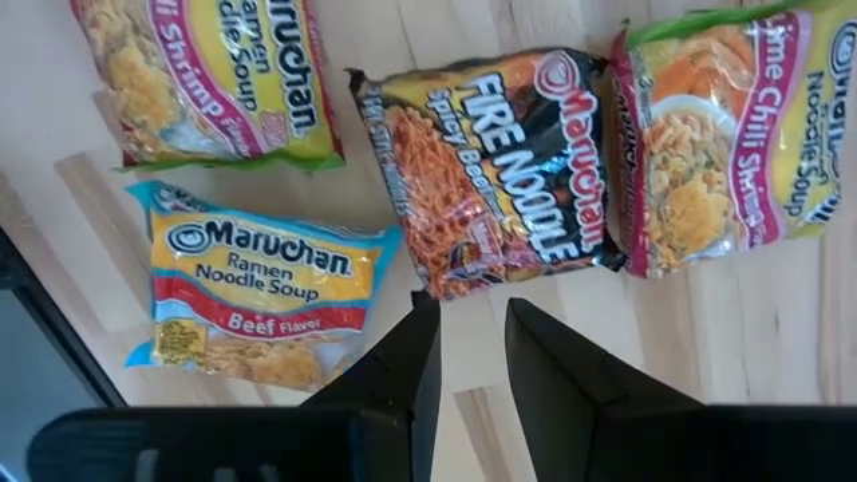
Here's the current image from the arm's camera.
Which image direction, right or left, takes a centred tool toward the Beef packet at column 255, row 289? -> left
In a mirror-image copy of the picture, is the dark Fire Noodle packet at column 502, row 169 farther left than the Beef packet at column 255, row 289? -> yes
